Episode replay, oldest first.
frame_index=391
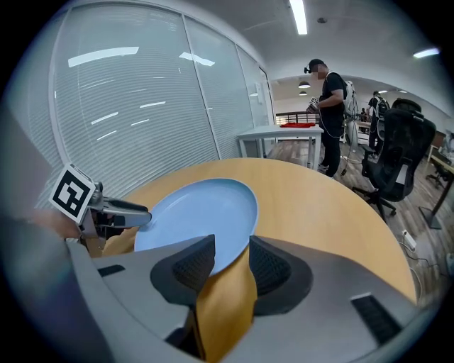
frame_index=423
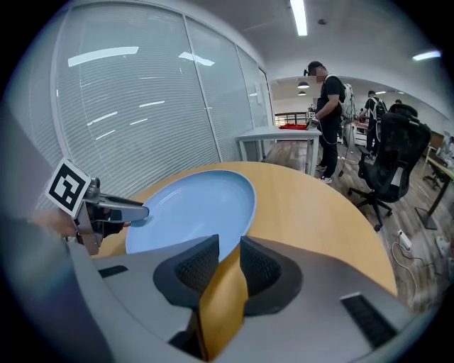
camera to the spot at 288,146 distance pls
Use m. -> About 3.140 m
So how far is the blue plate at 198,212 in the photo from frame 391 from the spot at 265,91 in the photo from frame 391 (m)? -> About 3.619 m
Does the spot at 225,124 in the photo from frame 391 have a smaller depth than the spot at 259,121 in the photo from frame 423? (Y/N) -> Y
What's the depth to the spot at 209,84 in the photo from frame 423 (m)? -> About 0.908 m
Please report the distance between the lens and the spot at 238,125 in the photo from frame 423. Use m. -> About 1.462 m
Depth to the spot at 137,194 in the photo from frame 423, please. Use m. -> About 0.548 m
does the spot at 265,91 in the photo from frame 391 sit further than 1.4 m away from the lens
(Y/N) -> Y
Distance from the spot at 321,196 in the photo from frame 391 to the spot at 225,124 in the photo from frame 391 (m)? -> About 1.266 m
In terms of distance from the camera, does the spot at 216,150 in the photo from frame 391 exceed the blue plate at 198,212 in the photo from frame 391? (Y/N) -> Y
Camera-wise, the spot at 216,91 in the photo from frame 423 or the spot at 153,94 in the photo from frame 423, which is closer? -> The spot at 153,94 in the photo from frame 423
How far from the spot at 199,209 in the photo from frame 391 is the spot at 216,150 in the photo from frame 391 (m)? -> About 0.984 m
